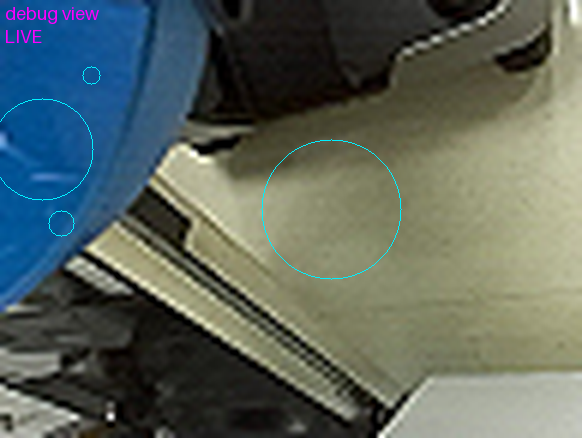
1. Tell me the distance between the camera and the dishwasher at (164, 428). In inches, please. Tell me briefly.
Around 40.5 inches.
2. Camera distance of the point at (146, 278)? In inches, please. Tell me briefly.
Roughly 17.6 inches.
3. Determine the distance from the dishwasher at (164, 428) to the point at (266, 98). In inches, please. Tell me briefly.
Approximately 25.7 inches.
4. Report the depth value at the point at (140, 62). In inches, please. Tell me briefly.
Roughly 4.6 inches.
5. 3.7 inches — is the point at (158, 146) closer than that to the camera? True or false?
false
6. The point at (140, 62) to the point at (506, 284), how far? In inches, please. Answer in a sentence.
That's roughly 34.6 inches.
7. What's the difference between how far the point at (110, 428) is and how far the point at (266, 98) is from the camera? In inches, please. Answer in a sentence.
That's about 7.7 inches.
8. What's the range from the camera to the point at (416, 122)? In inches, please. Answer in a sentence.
I'd say 36.5 inches.
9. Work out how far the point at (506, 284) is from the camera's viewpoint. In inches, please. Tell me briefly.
Close to 35.1 inches.
